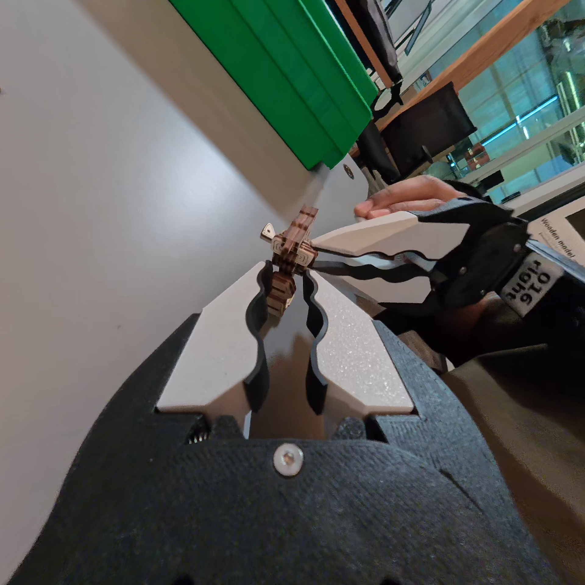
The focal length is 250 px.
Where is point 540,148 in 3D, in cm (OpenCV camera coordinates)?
(353.2, -204.9, 349.3)

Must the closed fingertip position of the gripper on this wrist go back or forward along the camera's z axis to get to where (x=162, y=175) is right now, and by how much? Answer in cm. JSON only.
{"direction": "forward", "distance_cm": 2.2}

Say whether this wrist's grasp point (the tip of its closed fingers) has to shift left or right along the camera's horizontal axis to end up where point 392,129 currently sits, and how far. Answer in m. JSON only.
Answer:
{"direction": "right", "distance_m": 0.830}

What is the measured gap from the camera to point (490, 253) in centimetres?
17.4

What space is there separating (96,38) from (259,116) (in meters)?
0.169

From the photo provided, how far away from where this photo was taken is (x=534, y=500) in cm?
14.7

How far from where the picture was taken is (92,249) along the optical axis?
0.418 feet

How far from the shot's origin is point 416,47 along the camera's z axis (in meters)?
4.214

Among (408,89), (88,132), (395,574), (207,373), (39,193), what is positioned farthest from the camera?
(408,89)

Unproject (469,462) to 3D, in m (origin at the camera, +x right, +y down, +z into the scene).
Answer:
(0.038, 0.037, 0.054)

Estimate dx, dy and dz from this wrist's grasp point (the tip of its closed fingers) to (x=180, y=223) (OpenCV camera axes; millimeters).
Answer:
(-78, -34, 17)

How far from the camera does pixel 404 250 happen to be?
0.512 feet

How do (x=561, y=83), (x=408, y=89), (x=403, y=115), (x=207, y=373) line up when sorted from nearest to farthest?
(x=207, y=373) → (x=403, y=115) → (x=408, y=89) → (x=561, y=83)

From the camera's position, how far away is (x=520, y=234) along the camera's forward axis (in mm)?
170

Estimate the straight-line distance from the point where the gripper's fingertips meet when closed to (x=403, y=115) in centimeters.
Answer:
248.2

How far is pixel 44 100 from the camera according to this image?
0.454 feet

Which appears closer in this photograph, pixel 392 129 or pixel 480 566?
pixel 480 566

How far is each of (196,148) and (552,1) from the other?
288.0cm

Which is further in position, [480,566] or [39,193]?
[39,193]

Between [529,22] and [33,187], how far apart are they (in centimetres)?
296.1

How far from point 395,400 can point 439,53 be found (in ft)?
18.326

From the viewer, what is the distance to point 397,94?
137.1 centimetres

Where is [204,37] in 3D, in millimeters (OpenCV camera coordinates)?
(-99, -288, 277)

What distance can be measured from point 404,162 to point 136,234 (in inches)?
91.50

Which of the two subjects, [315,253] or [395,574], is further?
[315,253]

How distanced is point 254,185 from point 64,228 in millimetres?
164

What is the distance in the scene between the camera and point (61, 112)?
142 millimetres
